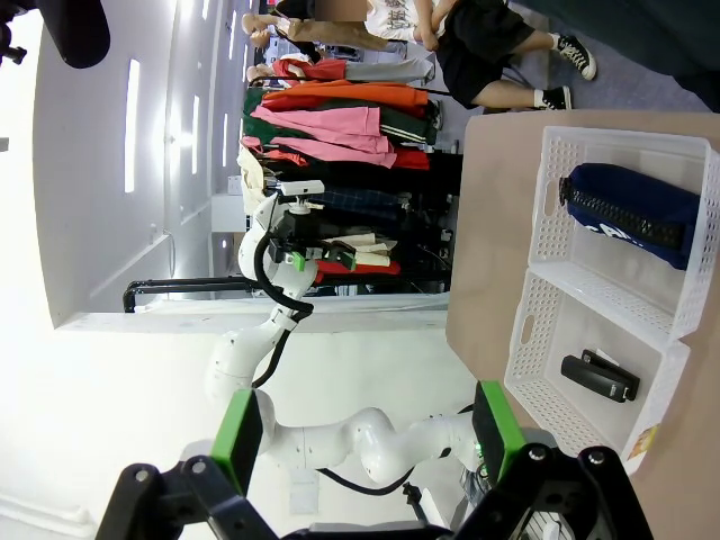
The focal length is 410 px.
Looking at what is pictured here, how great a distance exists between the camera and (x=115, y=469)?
2016 millimetres

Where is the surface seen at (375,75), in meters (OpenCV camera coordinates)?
(0.076, -1.088, 2.038)

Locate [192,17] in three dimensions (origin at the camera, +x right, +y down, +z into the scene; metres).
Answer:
(-1.866, -2.872, 3.619)

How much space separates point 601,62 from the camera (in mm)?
1372

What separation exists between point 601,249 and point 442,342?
1.729 metres

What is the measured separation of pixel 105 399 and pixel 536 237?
2304mm

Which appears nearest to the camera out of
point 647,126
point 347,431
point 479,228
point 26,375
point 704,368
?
point 704,368

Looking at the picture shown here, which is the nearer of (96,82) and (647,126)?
(647,126)

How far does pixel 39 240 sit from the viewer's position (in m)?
1.687

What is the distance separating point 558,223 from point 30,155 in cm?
225.9

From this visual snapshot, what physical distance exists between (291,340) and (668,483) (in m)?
1.826

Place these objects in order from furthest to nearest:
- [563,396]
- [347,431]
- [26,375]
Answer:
[26,375], [347,431], [563,396]

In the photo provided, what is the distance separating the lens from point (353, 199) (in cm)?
182.4

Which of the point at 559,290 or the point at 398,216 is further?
the point at 398,216

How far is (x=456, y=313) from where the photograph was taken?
103.5cm

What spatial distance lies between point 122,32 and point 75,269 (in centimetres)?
170.9

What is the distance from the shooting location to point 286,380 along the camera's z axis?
207.4 cm

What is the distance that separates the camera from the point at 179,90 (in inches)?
146.60

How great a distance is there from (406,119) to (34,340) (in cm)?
233.0

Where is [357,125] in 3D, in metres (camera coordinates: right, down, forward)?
(-0.017, -0.656, 1.696)

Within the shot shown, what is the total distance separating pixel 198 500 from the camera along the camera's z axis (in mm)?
90

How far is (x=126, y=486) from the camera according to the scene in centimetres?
8.7

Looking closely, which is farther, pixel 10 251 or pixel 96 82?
pixel 96 82
